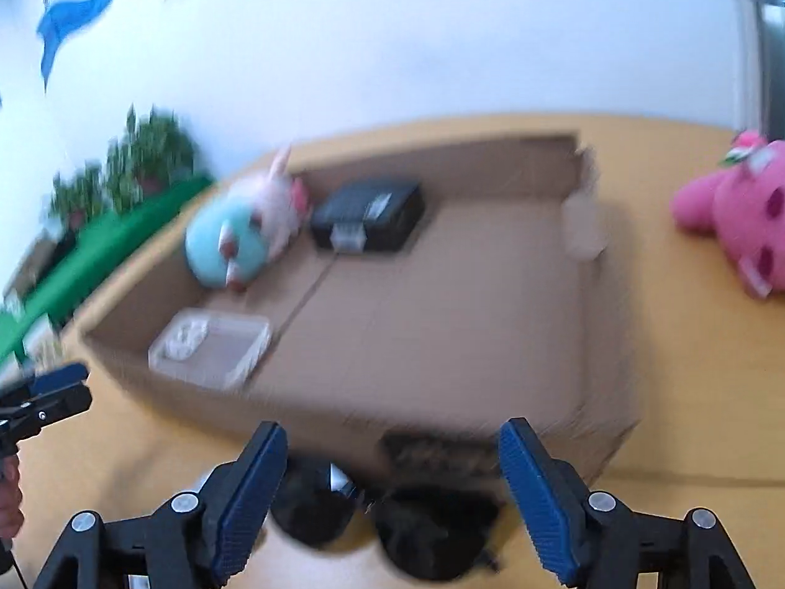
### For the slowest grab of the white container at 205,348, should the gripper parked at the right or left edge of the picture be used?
right

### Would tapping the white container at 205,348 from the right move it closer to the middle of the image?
no

